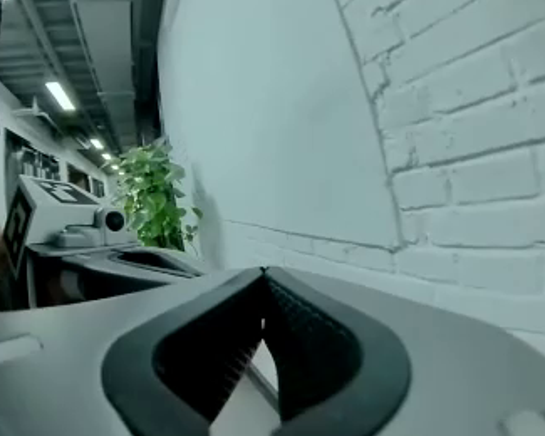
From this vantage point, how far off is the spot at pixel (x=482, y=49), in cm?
Roughly 21.3 cm.

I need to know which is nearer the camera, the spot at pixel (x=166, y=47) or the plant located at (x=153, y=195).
The plant located at (x=153, y=195).

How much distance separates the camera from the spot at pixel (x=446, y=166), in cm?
Roughly 31.9 cm.

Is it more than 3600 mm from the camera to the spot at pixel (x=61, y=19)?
No.

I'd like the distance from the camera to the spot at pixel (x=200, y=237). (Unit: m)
Roughly 1.997 m.

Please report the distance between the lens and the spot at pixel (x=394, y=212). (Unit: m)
Roughly 0.422 m.

